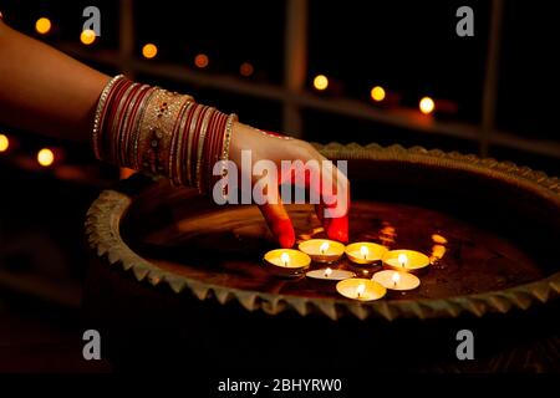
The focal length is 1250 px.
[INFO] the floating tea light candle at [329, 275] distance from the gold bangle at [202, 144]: 147 millimetres
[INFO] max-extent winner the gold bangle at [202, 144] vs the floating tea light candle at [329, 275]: The gold bangle
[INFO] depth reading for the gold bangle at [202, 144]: 984 millimetres
